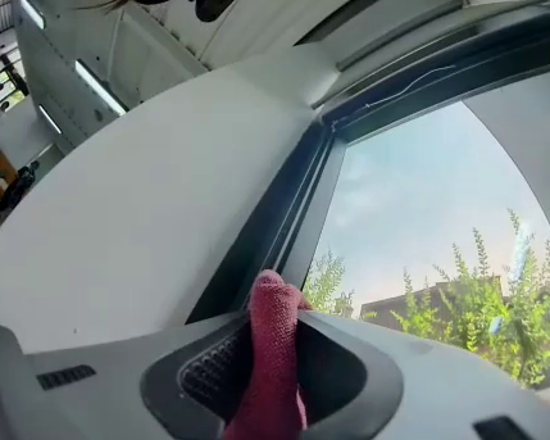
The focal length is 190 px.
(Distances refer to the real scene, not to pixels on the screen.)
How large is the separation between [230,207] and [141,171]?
0.134 m

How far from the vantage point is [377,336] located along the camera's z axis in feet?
0.224

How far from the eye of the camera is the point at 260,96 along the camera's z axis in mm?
397

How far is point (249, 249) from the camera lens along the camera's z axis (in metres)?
0.287

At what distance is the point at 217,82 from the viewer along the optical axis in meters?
0.321

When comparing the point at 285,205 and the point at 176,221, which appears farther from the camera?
the point at 285,205

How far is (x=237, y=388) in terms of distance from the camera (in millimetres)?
80

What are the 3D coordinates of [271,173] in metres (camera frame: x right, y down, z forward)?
(-0.007, -0.089, 0.368)

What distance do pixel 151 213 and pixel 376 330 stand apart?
0.249 meters

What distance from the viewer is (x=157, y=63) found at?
4.340ft

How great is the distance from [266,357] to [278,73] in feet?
2.022

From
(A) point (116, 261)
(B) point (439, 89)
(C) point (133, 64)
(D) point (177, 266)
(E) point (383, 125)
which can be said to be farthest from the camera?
(C) point (133, 64)

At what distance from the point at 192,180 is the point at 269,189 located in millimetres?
142

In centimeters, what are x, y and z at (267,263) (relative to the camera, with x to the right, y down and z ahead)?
(-1.1, 6.0, 26.3)

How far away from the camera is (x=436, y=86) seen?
0.299m

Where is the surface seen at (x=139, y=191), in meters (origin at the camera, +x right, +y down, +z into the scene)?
(-0.167, -0.034, 0.209)

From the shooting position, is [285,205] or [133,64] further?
[133,64]

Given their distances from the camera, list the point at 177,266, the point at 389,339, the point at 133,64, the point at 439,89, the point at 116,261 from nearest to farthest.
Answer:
the point at 389,339, the point at 116,261, the point at 177,266, the point at 439,89, the point at 133,64

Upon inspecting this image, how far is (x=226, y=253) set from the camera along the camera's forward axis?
0.892 feet

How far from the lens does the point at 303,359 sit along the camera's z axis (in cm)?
8.4

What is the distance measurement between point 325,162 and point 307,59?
21.45 inches

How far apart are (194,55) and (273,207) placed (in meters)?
1.809

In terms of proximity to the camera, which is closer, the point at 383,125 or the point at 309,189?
the point at 309,189
